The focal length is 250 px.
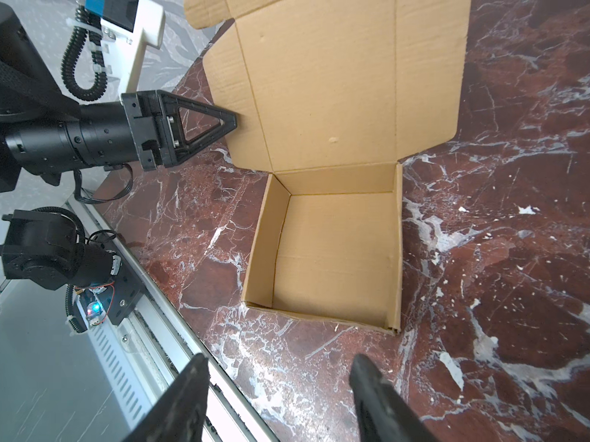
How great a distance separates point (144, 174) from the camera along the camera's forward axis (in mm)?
510

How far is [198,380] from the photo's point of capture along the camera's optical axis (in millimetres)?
79

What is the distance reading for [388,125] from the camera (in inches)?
9.39

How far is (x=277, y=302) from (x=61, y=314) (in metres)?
0.434

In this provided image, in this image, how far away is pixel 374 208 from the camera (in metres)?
0.307

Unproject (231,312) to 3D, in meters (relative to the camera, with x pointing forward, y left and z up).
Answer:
(0.320, 0.083, -0.112)

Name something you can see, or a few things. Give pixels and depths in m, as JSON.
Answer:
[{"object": "tray", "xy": [261, 245], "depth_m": 0.297}]

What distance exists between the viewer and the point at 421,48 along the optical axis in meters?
0.199

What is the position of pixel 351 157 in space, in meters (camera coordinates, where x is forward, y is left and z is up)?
(0.268, -0.059, 0.062)

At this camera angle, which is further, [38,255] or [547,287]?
[38,255]

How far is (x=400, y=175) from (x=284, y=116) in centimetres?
12.9

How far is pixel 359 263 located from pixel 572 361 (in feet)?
0.565

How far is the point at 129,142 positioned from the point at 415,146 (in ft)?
0.900

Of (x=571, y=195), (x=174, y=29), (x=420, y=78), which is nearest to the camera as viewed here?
(x=420, y=78)

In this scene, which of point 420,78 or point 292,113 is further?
point 292,113

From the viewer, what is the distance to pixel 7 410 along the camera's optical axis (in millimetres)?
385

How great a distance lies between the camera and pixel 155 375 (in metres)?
0.318

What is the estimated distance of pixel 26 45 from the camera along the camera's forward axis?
173 mm
